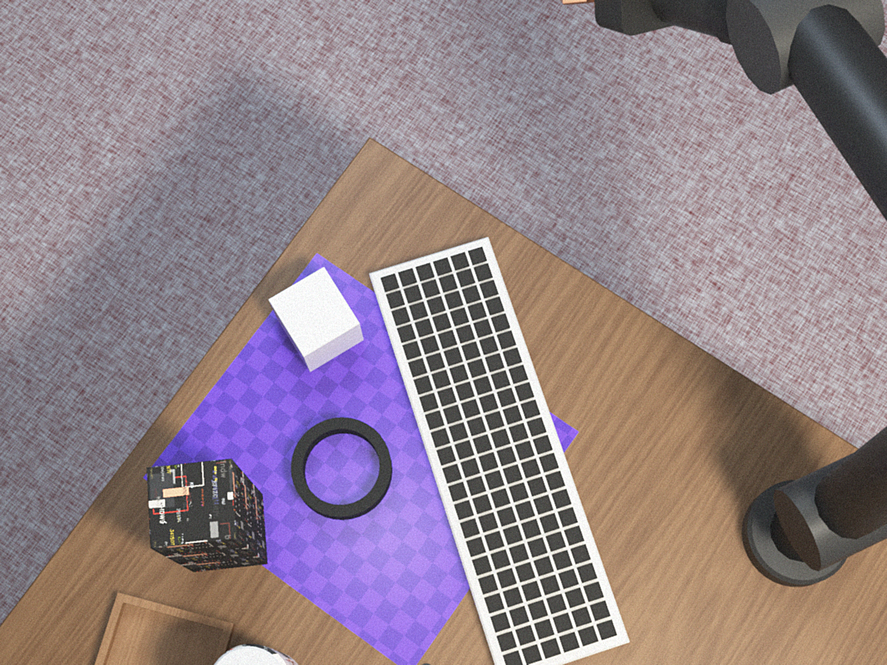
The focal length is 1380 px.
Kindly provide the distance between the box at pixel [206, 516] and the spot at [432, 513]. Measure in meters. The distance is about 0.28 metres.
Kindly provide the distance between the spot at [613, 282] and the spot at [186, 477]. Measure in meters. The distance is about 1.04 metres.
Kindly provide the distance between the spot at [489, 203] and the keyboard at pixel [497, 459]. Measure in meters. The distance is about 0.82 metres.
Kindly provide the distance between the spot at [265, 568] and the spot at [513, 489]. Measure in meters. The distance is about 0.26 metres.
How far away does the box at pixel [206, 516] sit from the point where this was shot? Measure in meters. Around 1.17 metres.
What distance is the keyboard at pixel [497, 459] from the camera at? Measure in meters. 1.37 metres from the camera.
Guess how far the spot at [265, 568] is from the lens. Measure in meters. Close to 1.36 metres.
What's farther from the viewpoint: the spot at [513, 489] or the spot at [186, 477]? The spot at [513, 489], by depth.
